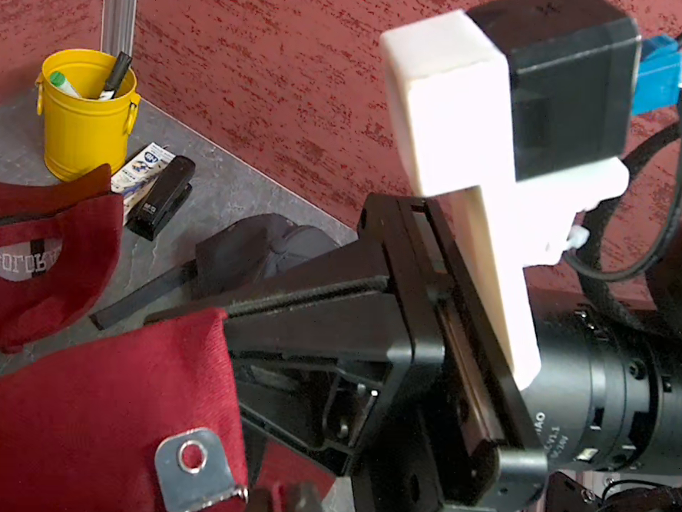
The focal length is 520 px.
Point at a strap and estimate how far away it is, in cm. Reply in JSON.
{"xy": [181, 273], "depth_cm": 56.6}
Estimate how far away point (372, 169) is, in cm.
71.3
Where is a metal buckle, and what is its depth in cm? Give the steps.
Position in the image: (196, 481)
Endpoints: (160, 486), (227, 460)
Size in pixels = √((227 - 160)² + (486 - 460)²) = 72 px
True size ≈ 1.6 cm
Distance = focal length · true size / size in pixels = 520 · 1.6 / 72 = 11.6 cm
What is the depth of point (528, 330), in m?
0.133
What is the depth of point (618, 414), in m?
0.160
